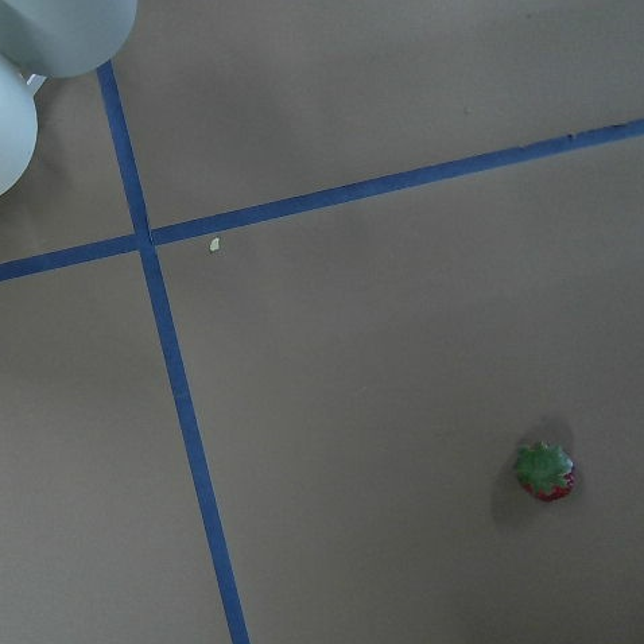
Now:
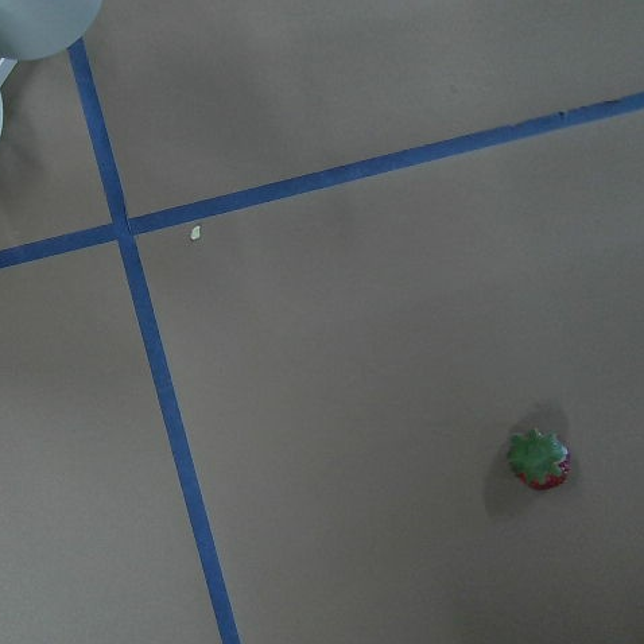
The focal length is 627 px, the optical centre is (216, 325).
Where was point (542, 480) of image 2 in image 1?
[548, 491]
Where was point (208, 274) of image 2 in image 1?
[225, 284]
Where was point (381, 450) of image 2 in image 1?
[391, 459]
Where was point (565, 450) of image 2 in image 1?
[570, 463]
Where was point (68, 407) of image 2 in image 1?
[87, 411]
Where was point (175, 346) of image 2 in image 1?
[193, 354]
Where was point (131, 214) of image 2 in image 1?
[153, 226]
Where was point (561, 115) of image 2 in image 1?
[569, 137]
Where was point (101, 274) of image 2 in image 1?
[123, 282]
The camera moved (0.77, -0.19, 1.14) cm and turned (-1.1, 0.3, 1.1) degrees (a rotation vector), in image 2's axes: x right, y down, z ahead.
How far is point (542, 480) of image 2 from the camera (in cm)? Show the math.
In image 1: (548, 491)
Lens distortion: small
Without the rotation = (548, 491) rotated by (1.1, -0.3, -1.1) degrees = (545, 471)
Disparity in y = 471 - 480 = -9 px, too small to triangulate
Depth by eye ~ 33.8 cm
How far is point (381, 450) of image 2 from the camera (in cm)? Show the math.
In image 1: (391, 459)
Lens distortion: small
Without the rotation = (391, 459) rotated by (1.1, -0.3, -1.1) degrees = (389, 443)
Disparity in x = 389 - 381 = 8 px, too small to triangulate
Depth by eye ~ 35.9 cm
